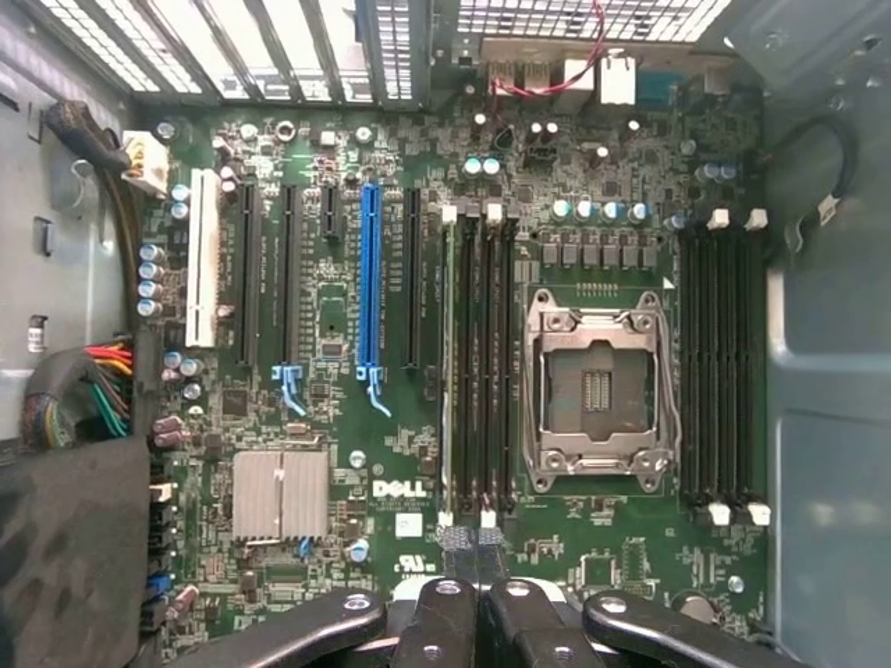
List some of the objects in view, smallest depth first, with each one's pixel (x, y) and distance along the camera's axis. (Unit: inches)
1. multicolored wire bundle: [53, 407]; 8.0 in
2. black cable: [56, 375]; 8.1 in
3. black cable: [73, 123]; 8.4 in
4. black cable: [845, 137]; 9.2 in
5. silver heatsink: [277, 496]; 10.4 in
6. green computer motherboard: [369, 380]; 10.9 in

